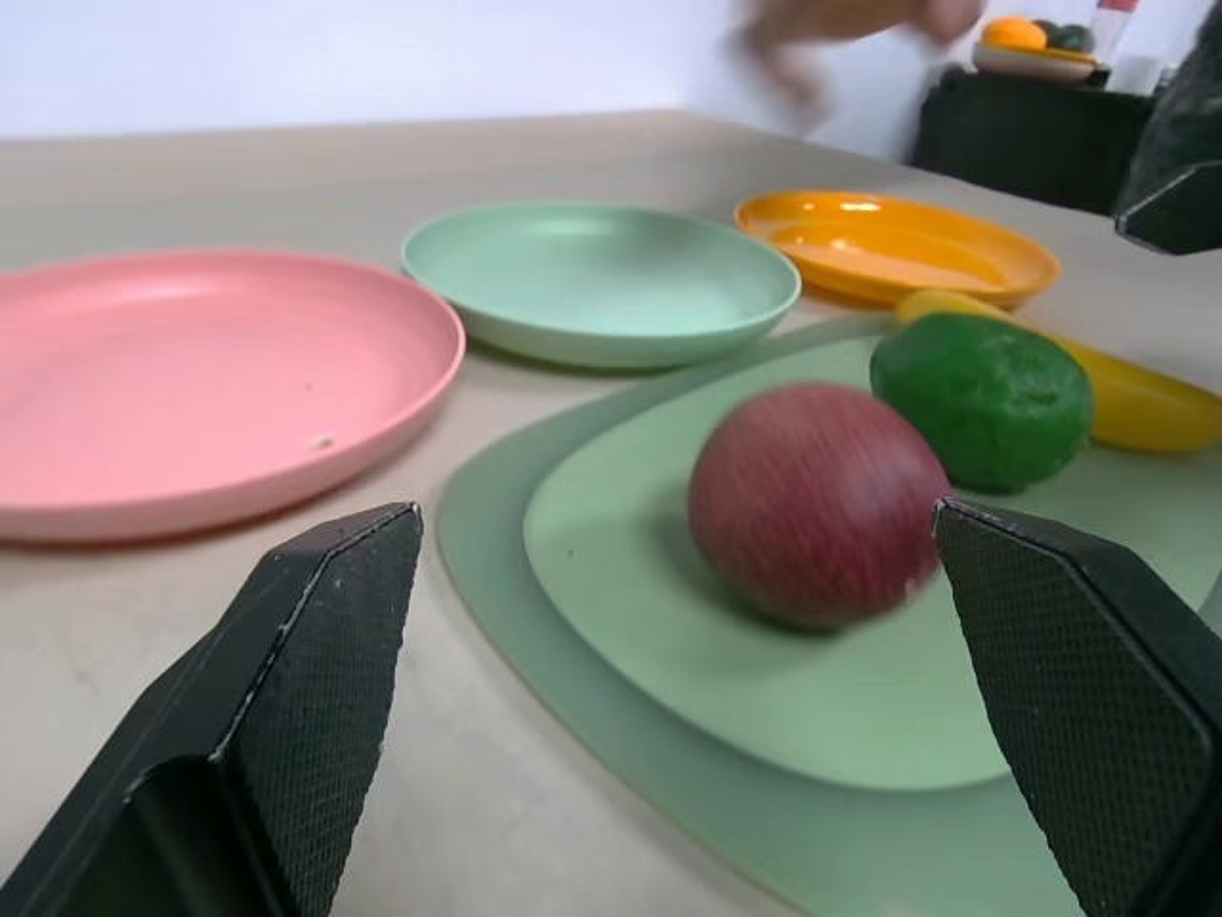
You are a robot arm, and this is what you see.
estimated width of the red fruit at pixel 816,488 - 2.2 in.
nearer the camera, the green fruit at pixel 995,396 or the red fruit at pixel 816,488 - The red fruit.
